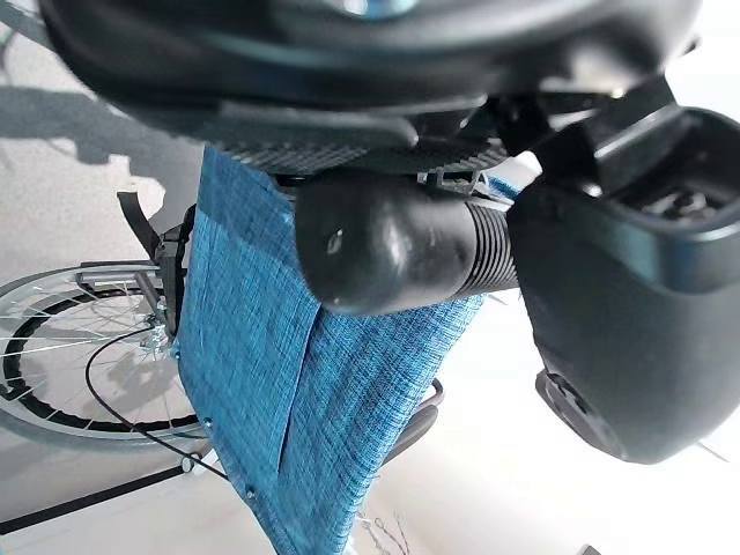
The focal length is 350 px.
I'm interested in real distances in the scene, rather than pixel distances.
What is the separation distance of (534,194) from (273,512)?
0.425 meters

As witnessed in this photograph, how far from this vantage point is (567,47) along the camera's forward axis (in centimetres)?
4.5

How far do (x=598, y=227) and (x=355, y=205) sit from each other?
0.048 m

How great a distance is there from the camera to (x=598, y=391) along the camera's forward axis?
3.19 inches

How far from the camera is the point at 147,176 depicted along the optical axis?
721mm

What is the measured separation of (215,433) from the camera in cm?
46.8

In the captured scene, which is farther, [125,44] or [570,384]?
[570,384]

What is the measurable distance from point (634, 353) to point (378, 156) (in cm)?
6.3

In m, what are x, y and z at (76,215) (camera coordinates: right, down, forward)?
(-0.601, -0.146, 0.675)

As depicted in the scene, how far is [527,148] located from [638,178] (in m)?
0.020

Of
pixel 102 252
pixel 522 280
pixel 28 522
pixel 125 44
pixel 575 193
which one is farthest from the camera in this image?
pixel 28 522

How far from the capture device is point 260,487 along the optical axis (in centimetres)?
39.1

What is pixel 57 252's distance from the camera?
67.9 centimetres

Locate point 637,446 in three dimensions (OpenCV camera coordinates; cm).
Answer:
(5.8, 3.6, 8.1)

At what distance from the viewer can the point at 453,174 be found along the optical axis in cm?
9.6

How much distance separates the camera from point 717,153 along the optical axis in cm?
6.0

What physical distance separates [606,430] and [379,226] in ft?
0.246

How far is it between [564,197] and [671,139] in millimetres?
19

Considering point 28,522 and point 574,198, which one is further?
point 28,522

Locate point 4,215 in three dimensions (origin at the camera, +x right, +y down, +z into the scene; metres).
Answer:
(-0.674, -0.132, 0.602)

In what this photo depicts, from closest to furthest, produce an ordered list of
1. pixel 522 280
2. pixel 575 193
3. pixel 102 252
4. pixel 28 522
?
pixel 575 193 < pixel 522 280 < pixel 102 252 < pixel 28 522

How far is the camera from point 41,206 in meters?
0.632

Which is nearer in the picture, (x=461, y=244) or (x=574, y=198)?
(x=574, y=198)
